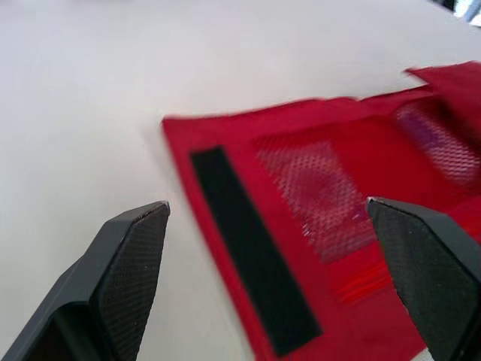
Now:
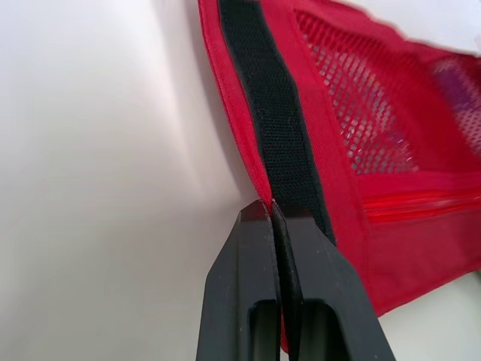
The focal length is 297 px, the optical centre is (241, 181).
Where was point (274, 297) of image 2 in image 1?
out of view
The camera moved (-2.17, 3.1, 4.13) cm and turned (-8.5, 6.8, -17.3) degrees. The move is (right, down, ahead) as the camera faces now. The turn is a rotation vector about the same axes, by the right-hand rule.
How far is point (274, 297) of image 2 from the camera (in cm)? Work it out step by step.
Same point in image 1: out of view, so can't triangulate
Depth: about 5.7 cm
